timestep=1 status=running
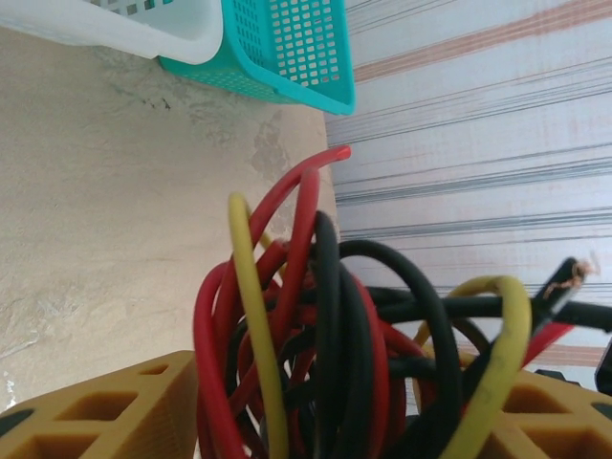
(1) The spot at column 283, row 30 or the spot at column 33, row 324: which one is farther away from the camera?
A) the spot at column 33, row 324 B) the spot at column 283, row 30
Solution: B) the spot at column 283, row 30
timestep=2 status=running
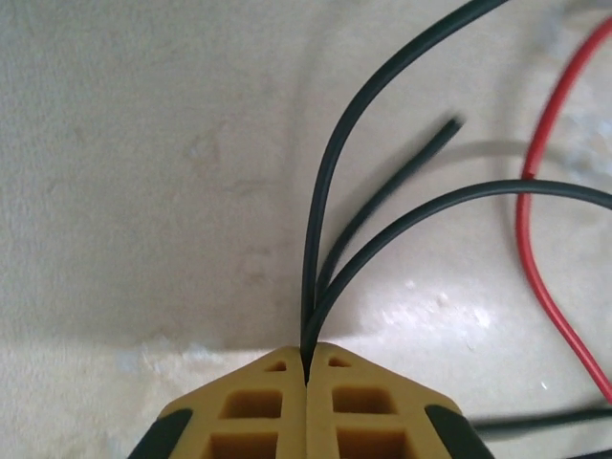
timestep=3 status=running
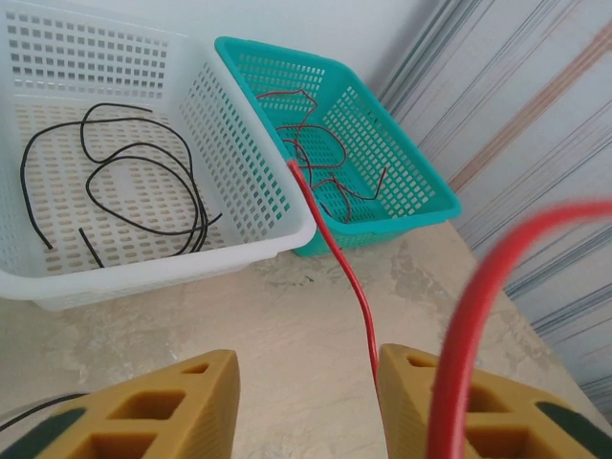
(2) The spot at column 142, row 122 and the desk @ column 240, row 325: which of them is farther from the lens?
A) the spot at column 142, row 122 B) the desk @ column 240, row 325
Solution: A) the spot at column 142, row 122
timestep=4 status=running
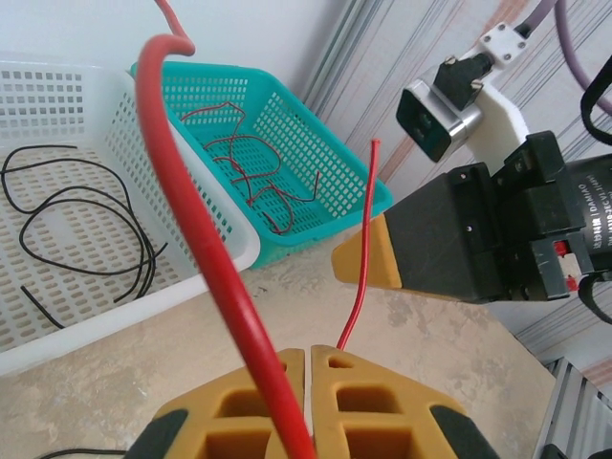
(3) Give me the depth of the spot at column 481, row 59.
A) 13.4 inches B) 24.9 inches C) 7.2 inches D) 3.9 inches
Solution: C) 7.2 inches
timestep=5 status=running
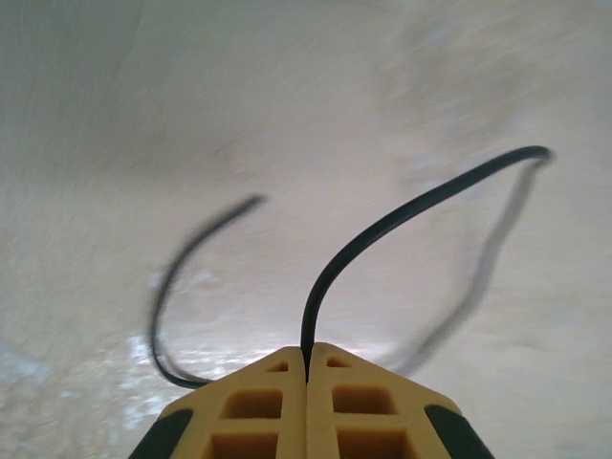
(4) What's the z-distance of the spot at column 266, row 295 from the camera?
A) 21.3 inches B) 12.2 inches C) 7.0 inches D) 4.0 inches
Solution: C) 7.0 inches
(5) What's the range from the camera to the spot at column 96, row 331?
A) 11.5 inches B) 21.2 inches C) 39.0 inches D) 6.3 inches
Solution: D) 6.3 inches
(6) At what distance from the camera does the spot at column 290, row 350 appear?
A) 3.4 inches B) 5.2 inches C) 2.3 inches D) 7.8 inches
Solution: A) 3.4 inches
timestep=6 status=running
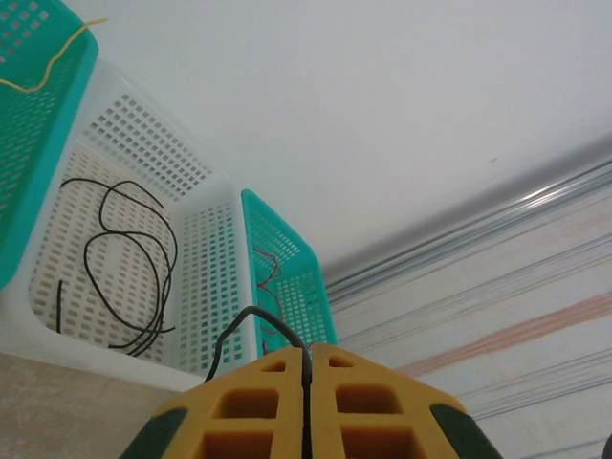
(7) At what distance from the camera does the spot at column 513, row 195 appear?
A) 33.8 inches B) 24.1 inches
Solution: A) 33.8 inches
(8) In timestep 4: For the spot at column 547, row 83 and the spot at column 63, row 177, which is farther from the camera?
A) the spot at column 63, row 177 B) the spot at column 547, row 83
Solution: B) the spot at column 547, row 83
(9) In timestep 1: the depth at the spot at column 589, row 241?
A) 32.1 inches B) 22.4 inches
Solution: B) 22.4 inches
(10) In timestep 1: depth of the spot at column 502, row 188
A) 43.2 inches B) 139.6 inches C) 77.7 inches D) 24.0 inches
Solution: D) 24.0 inches
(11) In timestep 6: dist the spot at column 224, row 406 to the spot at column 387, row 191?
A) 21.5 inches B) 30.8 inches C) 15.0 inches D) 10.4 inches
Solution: B) 30.8 inches
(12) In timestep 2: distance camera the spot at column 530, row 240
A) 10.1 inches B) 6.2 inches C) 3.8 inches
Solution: C) 3.8 inches
